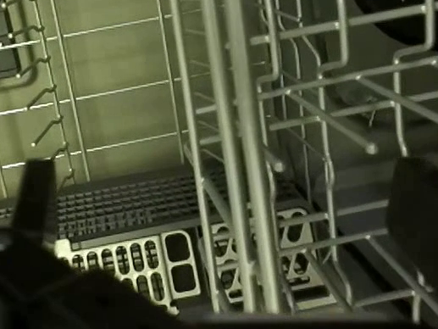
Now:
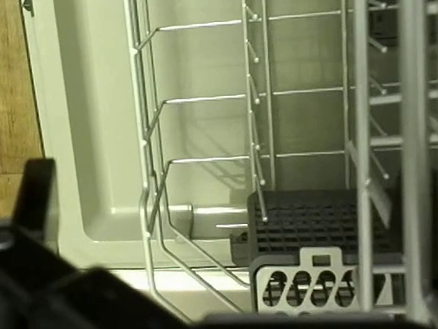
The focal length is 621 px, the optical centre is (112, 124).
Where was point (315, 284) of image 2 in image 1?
out of view
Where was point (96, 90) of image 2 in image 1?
out of view
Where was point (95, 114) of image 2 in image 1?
out of view
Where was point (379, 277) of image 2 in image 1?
out of view
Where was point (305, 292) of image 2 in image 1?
out of view
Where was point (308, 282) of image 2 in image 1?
out of view
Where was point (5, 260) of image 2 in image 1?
on the gripper
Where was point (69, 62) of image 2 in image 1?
out of view
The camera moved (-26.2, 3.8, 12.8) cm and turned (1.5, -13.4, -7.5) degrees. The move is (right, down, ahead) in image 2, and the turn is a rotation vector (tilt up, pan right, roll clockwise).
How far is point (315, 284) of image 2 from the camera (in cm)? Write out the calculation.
Match in image 1: out of view, so can't triangulate
Depth: about 42.2 cm
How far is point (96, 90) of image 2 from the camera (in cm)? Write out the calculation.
Match in image 1: out of view, so can't triangulate
Depth: about 63.1 cm
